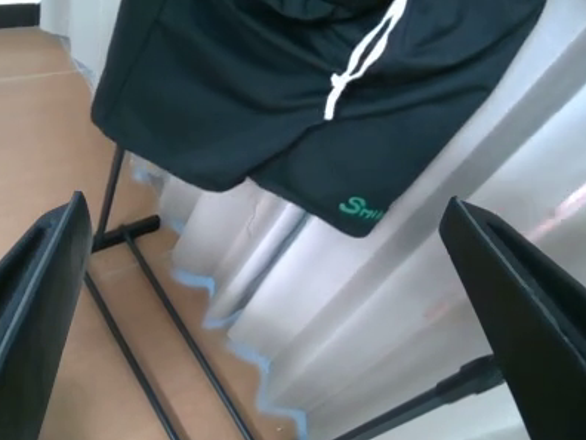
z offset pixel 361,319 from pixel 583,171 ... 278 millimetres
pixel 283,368 rearward offset from pixel 585,88 ... 594 millimetres
far object pixel 199,302 vs pixel 566,246 ... Pixel 199,302
range to pixel 42,134 ... 1472 millimetres
spatial distance pixel 566,246 to pixel 42,134 ... 1460 millimetres
